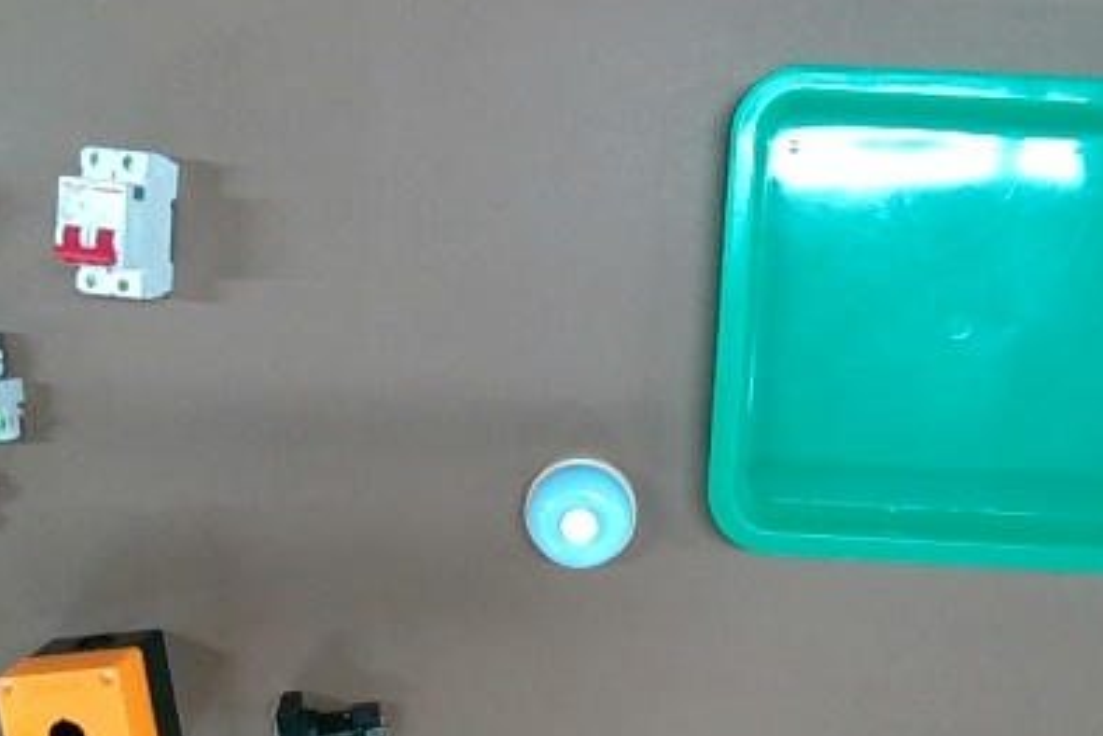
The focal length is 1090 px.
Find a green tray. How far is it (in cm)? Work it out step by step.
Position in the image: (1034, 312)
Opposite edges: (1025, 568), (1051, 79)
Span in the image = √((1051 - 1025)² + (568 - 79)²) = 490 px
Actual span ≈ 26.5 cm
Depth = focal length × actual span / span in the image = 1090 × 26.5 / 490 = 58.9 cm
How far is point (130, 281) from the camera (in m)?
0.580
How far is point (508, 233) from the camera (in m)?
0.614
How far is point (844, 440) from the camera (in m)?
0.623
